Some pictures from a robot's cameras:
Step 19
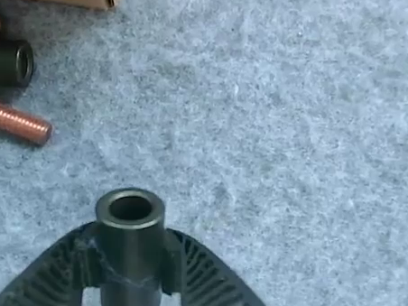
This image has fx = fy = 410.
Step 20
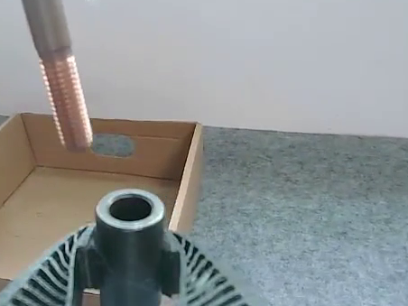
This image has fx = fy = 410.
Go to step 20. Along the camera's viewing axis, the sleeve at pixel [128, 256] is 104mm out.
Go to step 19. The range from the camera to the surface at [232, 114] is 165mm.
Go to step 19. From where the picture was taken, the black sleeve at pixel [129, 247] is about 103mm away.
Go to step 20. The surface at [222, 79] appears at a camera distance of 455mm.
